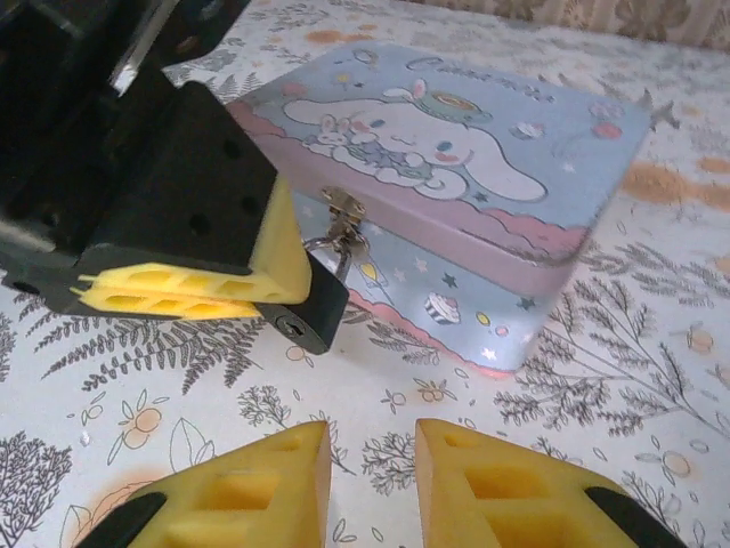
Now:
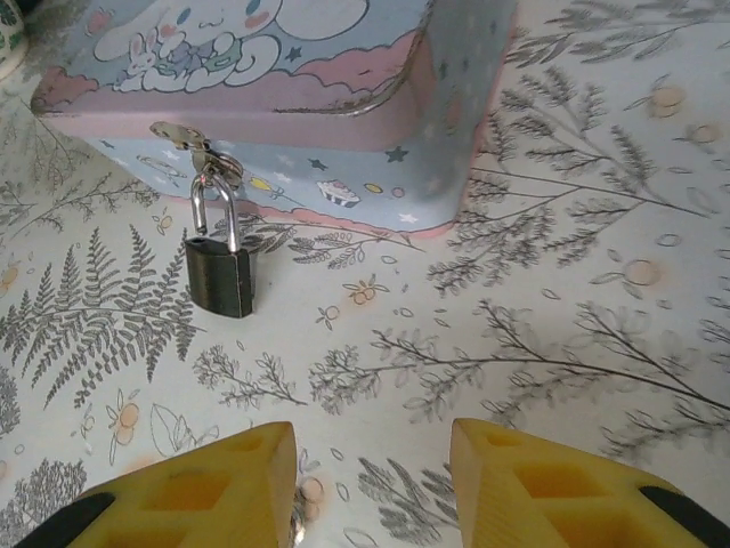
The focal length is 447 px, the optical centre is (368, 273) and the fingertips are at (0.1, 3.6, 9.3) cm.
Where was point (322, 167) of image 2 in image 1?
[452, 284]
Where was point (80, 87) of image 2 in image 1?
[266, 128]
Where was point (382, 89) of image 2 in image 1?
[558, 256]
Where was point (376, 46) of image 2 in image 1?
[553, 224]
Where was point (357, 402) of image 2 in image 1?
[408, 489]
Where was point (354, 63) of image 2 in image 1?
[533, 227]
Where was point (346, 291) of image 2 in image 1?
[415, 385]
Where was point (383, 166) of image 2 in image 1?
[510, 306]
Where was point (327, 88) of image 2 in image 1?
[510, 235]
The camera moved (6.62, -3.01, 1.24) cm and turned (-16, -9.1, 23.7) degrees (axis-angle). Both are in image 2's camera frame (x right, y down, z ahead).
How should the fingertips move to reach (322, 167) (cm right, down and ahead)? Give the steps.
Same point in image 1: (452, 284)
Lens distortion: small
With the camera's turn undone = (452, 284) rotated by (16, 9.1, -23.7) degrees = (502, 104)
Parallax in x = 502 - 322 = 180 px
Pixels from centre = 502 - 368 = 134 px
Depth = (focal length × move right - pixels from centre × move ahead) / parallax = (447 × 6.62 - 134 × 1.24) / 180 = (2959.14 - 166.16) / 180 = 2792.98 / 180 = 15.5 cm
Right of the camera = (x - centre x) × depth / focal length = (322 - 368) × 15.5 / 447 = -1.6 cm
Down from the camera = (y - centre y) × depth / focal length = (167 - 273) × 15.5 / 447 = -3.7 cm
Offset = (right, down, depth) - fingertips = (-1.6, -3.7, 15.5) - (0.1, 3.6, 9.3) = (-1.7, -7.3, 6.2) cm
If I closed now, would that point be between the fingertips? no
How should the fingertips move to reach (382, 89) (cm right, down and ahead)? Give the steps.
Same point in image 1: (558, 256)
Lens distortion: small
With the camera's turn undone = (558, 256) rotated by (16, 9.1, -23.7) degrees = (611, 16)
Parallax in x = 611 - 382 = 229 px
Pixels from centre = 611 - 368 = 243 px
Depth = (focal length × move right - pixels from centre × move ahead) / parallax = (447 × 6.62 - 243 × 1.24) / 229 = (2959.14 - 301.32) / 229 = 2657.82 / 229 = 11.6 cm
Right of the camera = (x - centre x) × depth / focal length = (382 - 368) × 11.6 / 447 = 0.4 cm
Down from the camera = (y - centre y) × depth / focal length = (89 - 273) × 11.6 / 447 = -4.8 cm
Offset = (right, down, depth) - fingertips = (0.4, -4.8, 11.6) - (0.1, 3.6, 9.3) = (0.3, -8.4, 2.3) cm
If I closed now, would that point be between the fingertips? no
